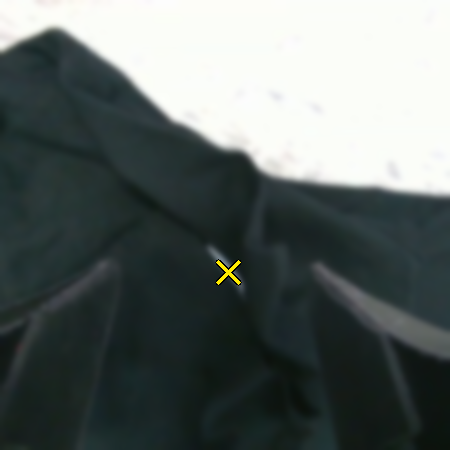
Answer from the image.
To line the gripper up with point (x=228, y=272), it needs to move 7 mm right.
